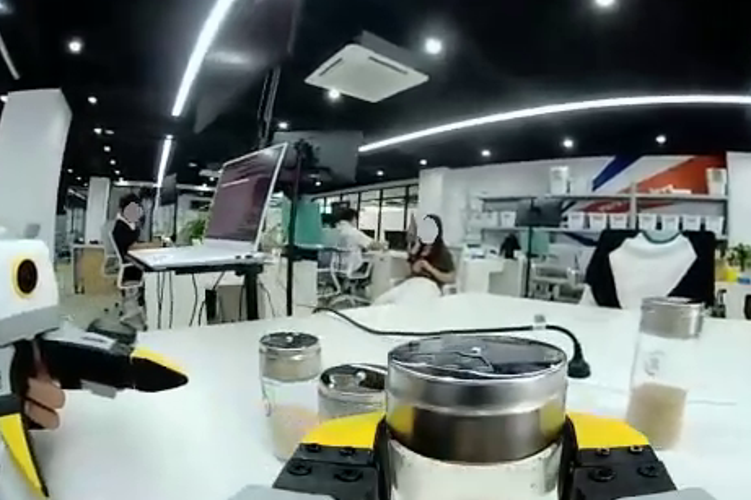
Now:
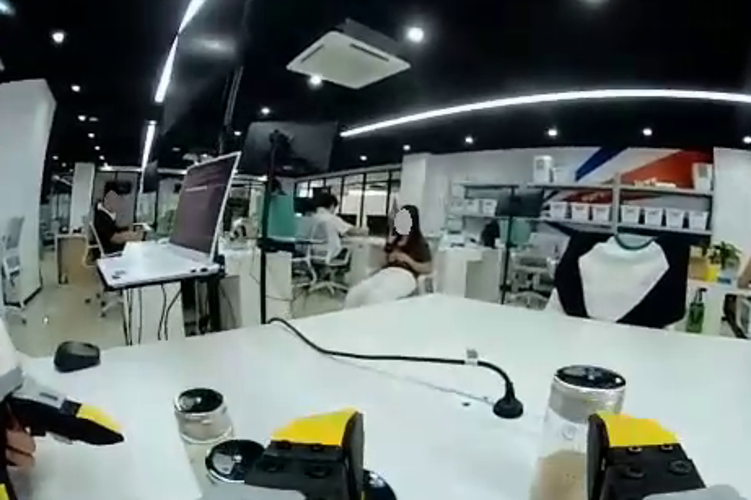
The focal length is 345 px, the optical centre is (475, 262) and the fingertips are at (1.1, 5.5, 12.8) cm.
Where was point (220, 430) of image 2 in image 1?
[309, 373]
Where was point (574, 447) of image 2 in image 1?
[656, 380]
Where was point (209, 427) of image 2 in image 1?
[297, 366]
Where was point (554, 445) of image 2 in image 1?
[640, 378]
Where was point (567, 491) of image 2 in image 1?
[667, 409]
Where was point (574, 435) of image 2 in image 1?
[656, 370]
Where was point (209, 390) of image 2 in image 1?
[300, 332]
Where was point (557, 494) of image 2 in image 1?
[657, 412]
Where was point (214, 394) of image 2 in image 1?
[306, 335]
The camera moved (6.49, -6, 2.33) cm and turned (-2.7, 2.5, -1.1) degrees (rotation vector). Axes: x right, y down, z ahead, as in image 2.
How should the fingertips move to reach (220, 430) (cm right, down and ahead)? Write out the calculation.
Same point in image 1: (309, 373)
Lens distortion: too large to triangulate
Depth by eye: about 17.0 cm
Right of the camera: about -17.9 cm
Down from the camera: about 11.8 cm
Offset = (right, down, depth) - fingertips = (-17.9, 11.8, 17.0) - (1.1, 5.5, 12.8) = (-19.0, 6.3, 4.2) cm
Between the fingers? no
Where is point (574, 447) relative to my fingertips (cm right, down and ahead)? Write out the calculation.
Same point in image 1: (656, 380)
Lens distortion: too large to triangulate
Depth by eye: about 20.7 cm
Right of the camera: about 6.8 cm
Down from the camera: about 12.8 cm
Offset = (right, down, depth) - fingertips = (6.8, 12.8, 20.7) - (1.1, 5.5, 12.8) = (5.7, 7.3, 7.9) cm
Between the fingers? no
